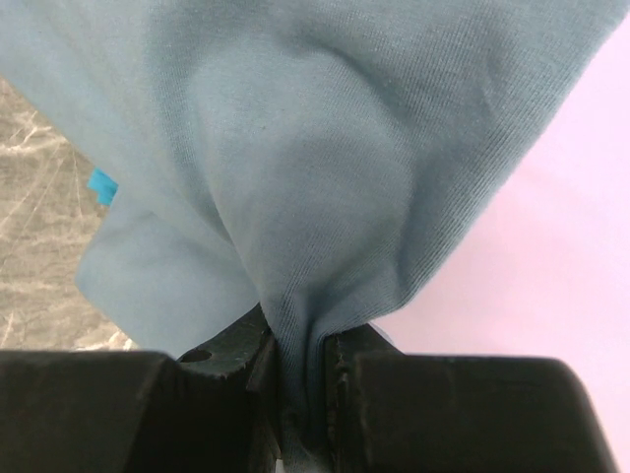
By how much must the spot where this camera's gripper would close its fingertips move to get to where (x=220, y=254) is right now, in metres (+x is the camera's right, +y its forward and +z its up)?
(-0.038, 0.015, 0.010)

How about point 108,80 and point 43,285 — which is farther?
point 43,285

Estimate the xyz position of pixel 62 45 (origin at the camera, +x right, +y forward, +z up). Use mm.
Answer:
(-106, 156, 77)

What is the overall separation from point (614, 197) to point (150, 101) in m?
0.307

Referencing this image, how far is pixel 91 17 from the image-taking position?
0.455ft

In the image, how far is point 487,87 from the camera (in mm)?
91

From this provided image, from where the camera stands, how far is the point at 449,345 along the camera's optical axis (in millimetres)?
358

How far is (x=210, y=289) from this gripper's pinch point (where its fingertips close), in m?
0.052

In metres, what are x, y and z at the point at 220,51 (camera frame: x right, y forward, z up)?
(-0.032, 0.120, 0.057)

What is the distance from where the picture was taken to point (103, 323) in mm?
353

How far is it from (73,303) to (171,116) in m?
0.281

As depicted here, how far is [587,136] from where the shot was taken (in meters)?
0.294

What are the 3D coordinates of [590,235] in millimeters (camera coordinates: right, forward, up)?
(199, 285, 0)

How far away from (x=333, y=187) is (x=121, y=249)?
0.465ft

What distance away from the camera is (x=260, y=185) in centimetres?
11.0

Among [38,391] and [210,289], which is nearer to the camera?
[38,391]

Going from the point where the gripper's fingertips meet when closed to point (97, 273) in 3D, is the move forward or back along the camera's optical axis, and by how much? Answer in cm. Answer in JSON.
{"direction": "forward", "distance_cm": 5.4}

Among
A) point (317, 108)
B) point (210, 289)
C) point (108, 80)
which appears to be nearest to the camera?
point (317, 108)

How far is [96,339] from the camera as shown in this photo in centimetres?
35.0

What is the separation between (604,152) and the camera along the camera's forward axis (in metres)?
0.284

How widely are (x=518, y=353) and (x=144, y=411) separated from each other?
1.129 feet

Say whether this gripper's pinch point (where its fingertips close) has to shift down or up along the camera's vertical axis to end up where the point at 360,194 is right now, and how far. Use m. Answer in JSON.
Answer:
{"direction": "up", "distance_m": 0.029}

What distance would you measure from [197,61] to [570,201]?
0.292m

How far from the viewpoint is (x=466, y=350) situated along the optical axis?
346 mm

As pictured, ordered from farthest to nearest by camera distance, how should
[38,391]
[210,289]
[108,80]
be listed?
1. [210,289]
2. [108,80]
3. [38,391]

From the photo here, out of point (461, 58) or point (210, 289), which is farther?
point (210, 289)

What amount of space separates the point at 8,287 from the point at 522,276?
0.415 metres
